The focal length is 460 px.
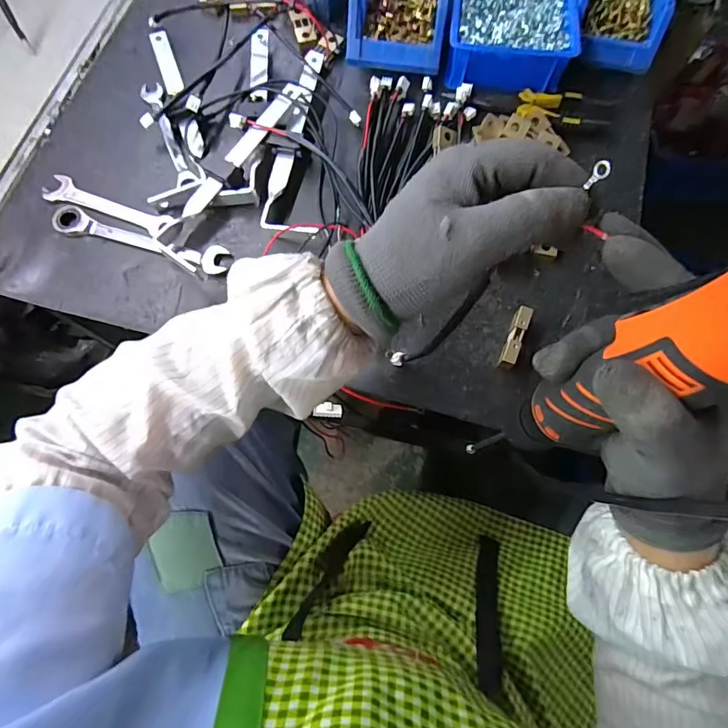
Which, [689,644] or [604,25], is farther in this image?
[604,25]

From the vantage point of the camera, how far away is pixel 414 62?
20.80 inches

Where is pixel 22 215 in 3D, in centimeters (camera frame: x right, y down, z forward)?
(-38.5, -16.9, 52.0)

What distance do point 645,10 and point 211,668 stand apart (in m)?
0.772

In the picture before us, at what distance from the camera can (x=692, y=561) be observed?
0.250 m

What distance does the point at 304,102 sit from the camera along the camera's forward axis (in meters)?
0.522

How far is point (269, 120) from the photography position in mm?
512

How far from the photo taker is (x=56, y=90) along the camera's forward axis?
0.569 metres

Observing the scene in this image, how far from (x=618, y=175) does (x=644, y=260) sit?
394 millimetres

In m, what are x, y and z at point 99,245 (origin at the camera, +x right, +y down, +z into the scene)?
(-0.286, -0.130, 0.499)

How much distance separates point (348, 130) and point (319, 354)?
39.7 cm

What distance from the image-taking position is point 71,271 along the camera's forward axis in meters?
0.499

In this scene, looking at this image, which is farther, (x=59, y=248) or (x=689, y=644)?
(x=59, y=248)

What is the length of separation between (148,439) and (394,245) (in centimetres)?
17.6

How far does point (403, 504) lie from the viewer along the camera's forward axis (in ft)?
2.005

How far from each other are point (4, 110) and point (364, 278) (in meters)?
0.636

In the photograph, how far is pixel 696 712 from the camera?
26.4 cm

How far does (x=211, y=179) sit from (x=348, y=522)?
0.417 m

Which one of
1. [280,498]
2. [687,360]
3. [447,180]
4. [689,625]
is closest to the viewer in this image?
[687,360]

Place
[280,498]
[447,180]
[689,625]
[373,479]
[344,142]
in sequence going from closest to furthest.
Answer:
[447,180]
[689,625]
[280,498]
[344,142]
[373,479]

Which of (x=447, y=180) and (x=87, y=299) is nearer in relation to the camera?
(x=447, y=180)

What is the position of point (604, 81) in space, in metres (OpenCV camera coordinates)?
(0.320, -0.375, 0.579)

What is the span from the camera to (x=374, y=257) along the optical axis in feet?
0.742
